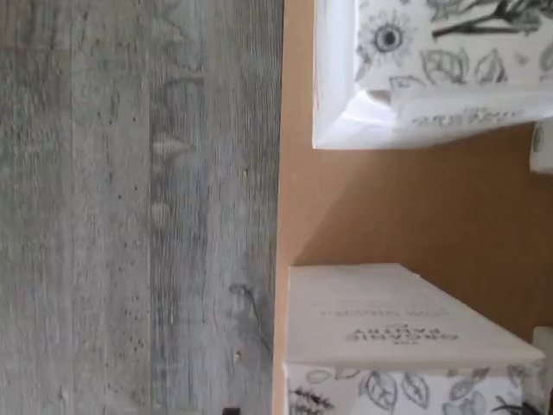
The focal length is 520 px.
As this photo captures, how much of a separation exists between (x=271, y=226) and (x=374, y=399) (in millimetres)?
261

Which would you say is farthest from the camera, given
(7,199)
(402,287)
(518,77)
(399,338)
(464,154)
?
(7,199)

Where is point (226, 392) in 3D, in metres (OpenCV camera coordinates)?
(-0.042, 0.129, 0.386)

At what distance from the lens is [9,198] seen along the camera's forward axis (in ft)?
1.221

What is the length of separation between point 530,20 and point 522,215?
0.209 meters

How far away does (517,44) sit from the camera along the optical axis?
0.388 ft

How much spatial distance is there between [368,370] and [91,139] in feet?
1.007

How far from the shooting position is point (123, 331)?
1.247ft

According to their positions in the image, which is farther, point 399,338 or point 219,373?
point 219,373

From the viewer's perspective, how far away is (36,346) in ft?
1.243

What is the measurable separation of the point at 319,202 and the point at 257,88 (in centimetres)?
11.4

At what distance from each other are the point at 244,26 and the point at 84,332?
0.813 ft

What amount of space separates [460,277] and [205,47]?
0.760 ft

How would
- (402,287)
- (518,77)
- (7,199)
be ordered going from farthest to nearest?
(7,199), (402,287), (518,77)

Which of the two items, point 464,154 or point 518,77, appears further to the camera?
point 464,154

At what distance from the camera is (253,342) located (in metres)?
0.384

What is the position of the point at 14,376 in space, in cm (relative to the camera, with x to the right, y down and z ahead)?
(-19.5, 11.5, 38.0)

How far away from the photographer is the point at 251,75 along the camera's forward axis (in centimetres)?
37.3

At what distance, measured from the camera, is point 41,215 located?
1.225ft

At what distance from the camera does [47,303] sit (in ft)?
1.237

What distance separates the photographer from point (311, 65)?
303mm

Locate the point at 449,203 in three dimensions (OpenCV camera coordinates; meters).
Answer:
(0.097, -0.008, 0.306)

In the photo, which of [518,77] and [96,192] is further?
[96,192]
